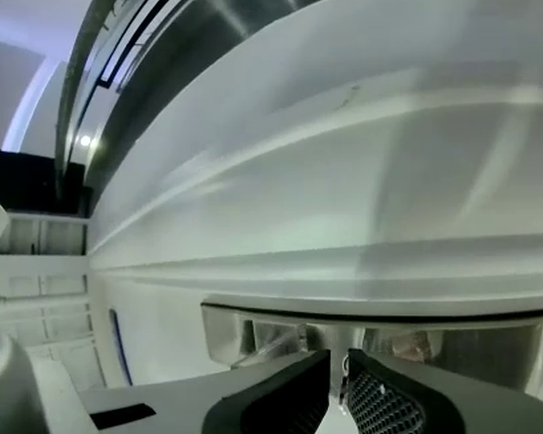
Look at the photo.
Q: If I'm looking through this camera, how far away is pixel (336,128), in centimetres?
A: 10.0
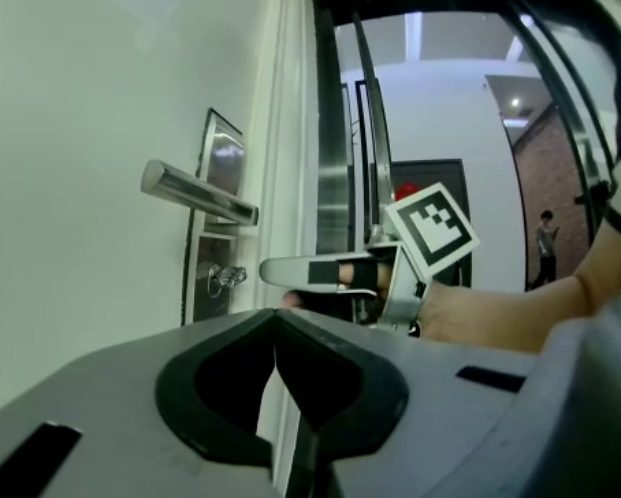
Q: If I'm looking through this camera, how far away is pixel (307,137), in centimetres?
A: 38.0
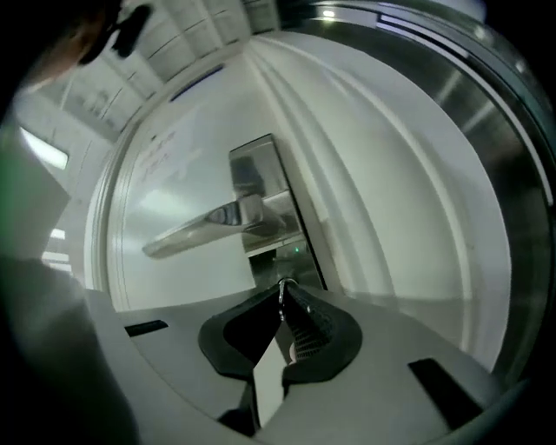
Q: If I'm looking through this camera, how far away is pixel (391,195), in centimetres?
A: 8.5
